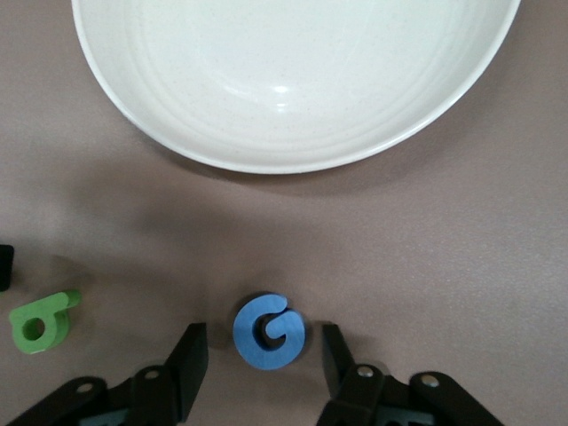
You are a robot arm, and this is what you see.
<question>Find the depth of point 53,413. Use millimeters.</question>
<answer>94 mm.</answer>
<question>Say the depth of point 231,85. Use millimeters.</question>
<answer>167 mm.</answer>
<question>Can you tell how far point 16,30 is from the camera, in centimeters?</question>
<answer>18.9 cm.</answer>
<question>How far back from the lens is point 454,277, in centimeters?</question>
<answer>15.1 cm.</answer>
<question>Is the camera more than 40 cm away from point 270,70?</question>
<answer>No.</answer>
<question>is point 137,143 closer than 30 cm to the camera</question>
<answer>Yes.</answer>
